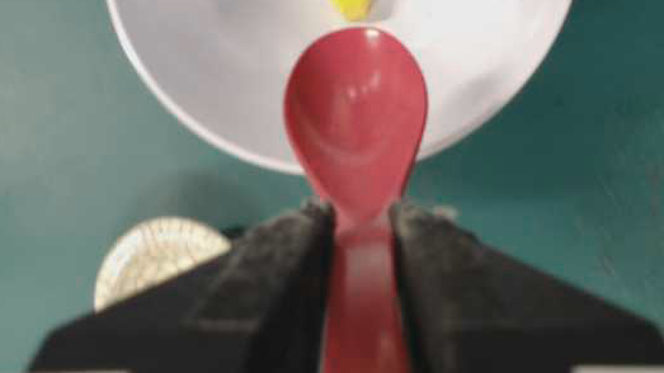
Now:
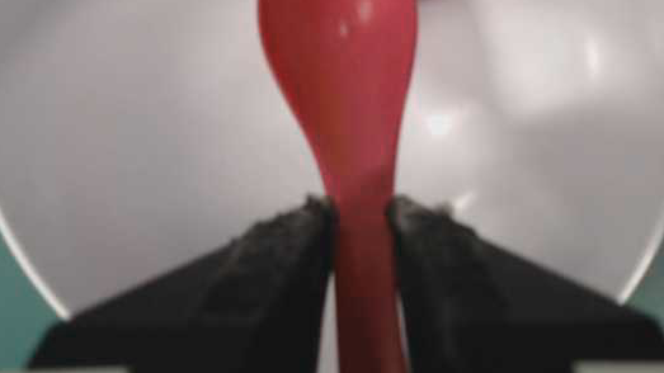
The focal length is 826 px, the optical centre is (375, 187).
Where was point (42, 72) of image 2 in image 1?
out of view
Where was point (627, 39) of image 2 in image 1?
out of view
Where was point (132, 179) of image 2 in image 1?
out of view
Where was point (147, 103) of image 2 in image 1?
out of view
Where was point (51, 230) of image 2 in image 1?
out of view
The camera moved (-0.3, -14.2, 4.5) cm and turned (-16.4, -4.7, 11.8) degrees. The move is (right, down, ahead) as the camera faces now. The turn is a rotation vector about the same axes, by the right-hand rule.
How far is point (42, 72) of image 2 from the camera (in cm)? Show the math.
Same point in image 1: out of view, so can't triangulate
Depth ≈ 19.7 cm
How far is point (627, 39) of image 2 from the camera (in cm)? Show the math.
Same point in image 1: out of view, so can't triangulate
Depth ≈ 17.1 cm
